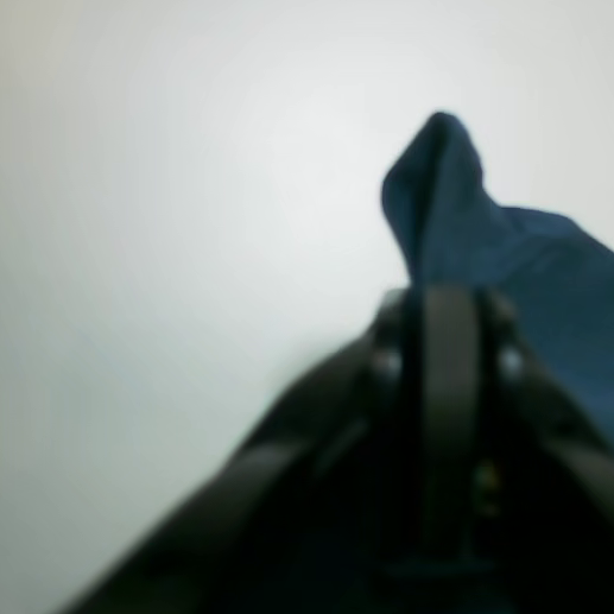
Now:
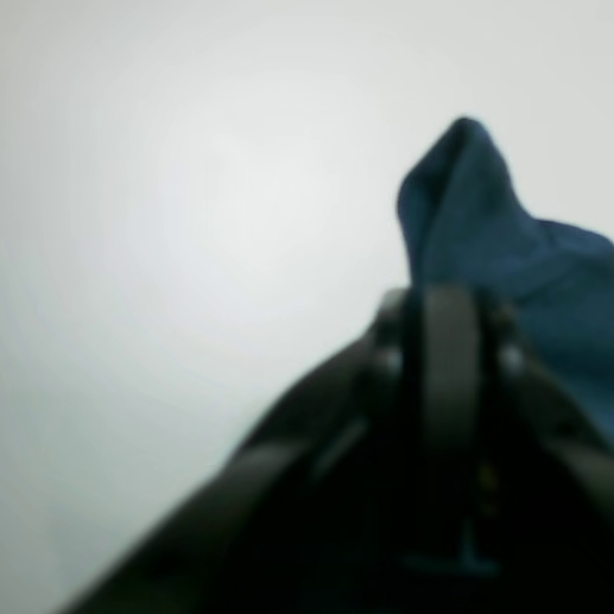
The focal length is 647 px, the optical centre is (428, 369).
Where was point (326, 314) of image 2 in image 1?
hidden
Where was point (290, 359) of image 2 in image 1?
hidden
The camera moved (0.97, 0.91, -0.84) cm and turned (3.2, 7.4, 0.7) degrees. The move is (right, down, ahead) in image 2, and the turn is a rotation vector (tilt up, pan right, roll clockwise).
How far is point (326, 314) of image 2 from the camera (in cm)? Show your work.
In image 1: hidden, so can't triangulate
Depth by eye ≈ 19.6 cm
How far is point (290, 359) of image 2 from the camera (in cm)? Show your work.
In image 1: hidden, so can't triangulate
Depth by eye ≈ 18.9 cm
